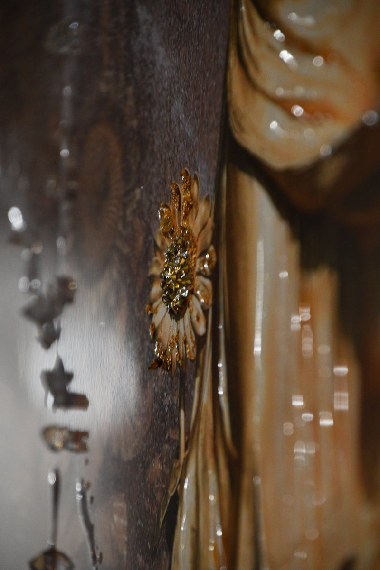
the gold glitter center seen at (179, 272) size along longest axis	0.018 m
direct distance the gold glitter center seen at (179, 272)–the gold petal seen at (186, 195)	0.016 m
true length of the gold flower ornament seen at (182, 274)	0.040 m
